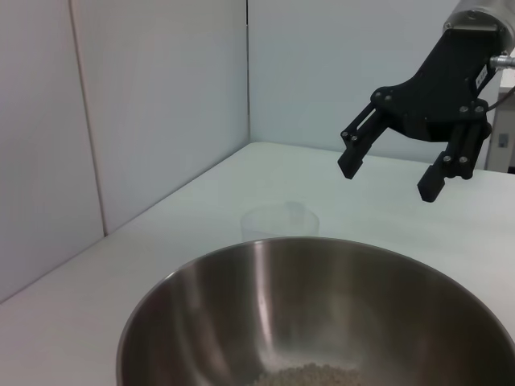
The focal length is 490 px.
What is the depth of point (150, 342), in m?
0.309
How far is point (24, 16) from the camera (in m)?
0.422
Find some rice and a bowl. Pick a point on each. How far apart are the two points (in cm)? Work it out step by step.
Rice: pixel (311, 374), depth ≈ 36.4 cm
Bowl: pixel (254, 309), depth ≈ 37.8 cm
Gap across the image ≈ 6.1 cm
Depth gap = 37.8 - 36.4 = 1.4 cm
Straight-line distance = sqrt(gap across the image^2 + depth gap^2) = sqrt(6.1^2 + 1.4^2) = 6.3 cm
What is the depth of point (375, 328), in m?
0.365
